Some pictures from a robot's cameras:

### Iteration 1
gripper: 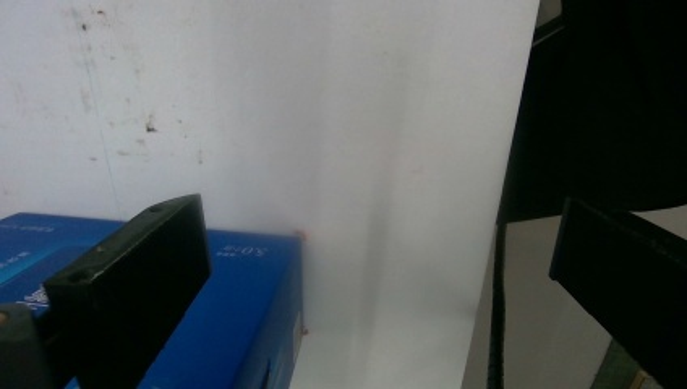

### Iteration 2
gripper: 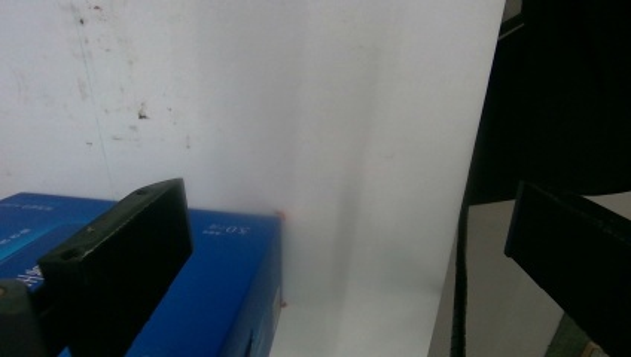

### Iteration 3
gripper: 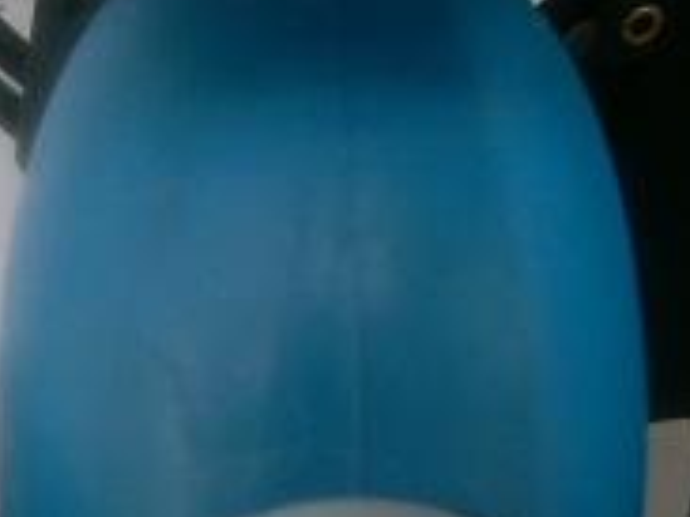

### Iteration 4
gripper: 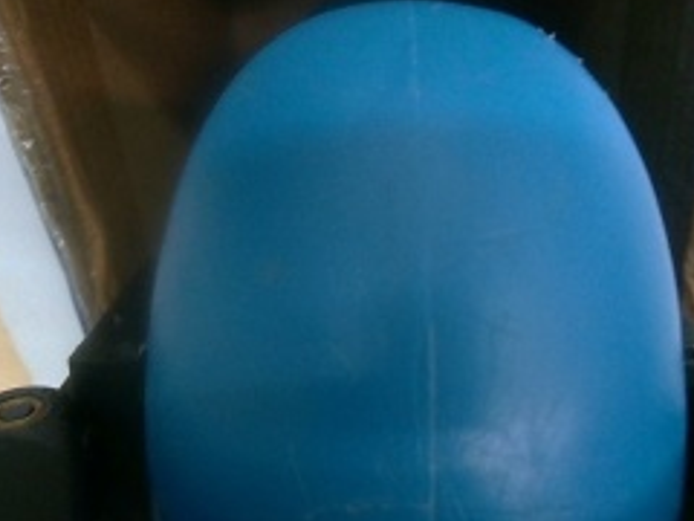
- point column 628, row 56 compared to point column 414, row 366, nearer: point column 414, row 366
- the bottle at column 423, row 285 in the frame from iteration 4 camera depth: 0.066 m
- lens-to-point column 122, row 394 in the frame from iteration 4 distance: 0.076 m
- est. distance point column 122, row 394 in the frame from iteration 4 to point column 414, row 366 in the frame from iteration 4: 0.038 m
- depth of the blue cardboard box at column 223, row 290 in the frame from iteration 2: 0.188 m
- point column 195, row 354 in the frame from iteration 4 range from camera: 0.069 m
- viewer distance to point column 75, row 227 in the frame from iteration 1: 0.272 m
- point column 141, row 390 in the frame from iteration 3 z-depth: 0.079 m
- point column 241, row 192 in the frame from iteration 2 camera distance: 0.271 m
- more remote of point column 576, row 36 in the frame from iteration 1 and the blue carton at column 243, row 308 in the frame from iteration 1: point column 576, row 36 in the frame from iteration 1
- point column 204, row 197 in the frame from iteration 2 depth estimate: 0.276 m
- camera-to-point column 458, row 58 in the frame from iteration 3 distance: 0.087 m
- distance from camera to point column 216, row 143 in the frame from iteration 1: 0.257 m
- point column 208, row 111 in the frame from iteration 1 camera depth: 0.249 m
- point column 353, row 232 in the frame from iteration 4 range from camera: 0.068 m
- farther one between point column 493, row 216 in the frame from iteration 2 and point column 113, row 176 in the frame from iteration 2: point column 493, row 216 in the frame from iteration 2
